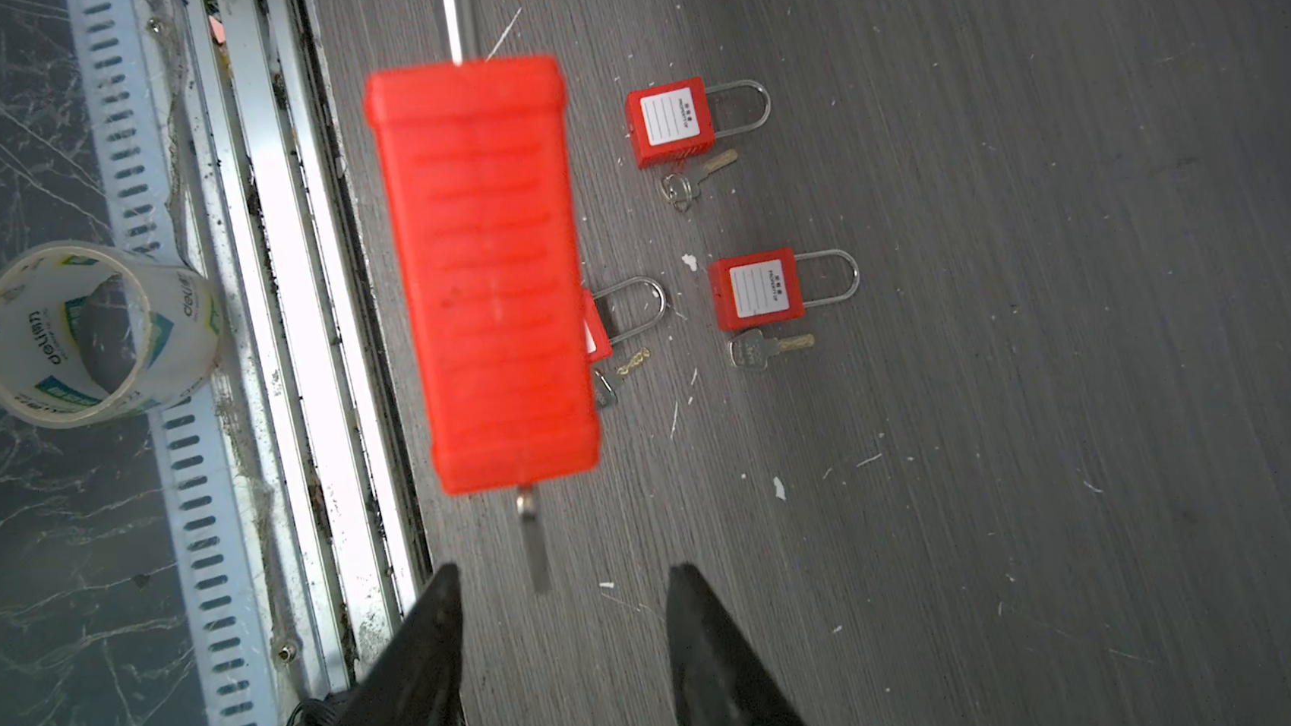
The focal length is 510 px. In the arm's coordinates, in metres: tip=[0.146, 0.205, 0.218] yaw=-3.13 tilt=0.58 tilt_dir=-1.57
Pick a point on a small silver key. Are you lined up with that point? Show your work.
Small silver key: pixel (752, 347)
Spot straight below the gripper: (563, 430)
Offset right in the image ≈ 0.114 m
Offset up in the image ≈ 0.046 m
Image right, in the arm's axes = (cos(yaw), sin(yaw)) = (cos(-3.13), sin(-3.13)) = (-1.000, -0.012)
Image up, in the arm's axes = (-sin(yaw), cos(yaw)) = (0.012, -1.000)
Move = offset right · image right + offset up · image up = 0.114 · (-1.000, -0.012) + 0.046 · (0.012, -1.000) = (-0.113, -0.047) m
New position = tip + move = (0.146, 0.205) + (-0.113, -0.047) = (0.033, 0.158) m
Distance to move = √((-0.113)² + (-0.047)²) = 0.122 m
Lined up (within 0.02 m)? 0.122 ≥ 0.02, so no
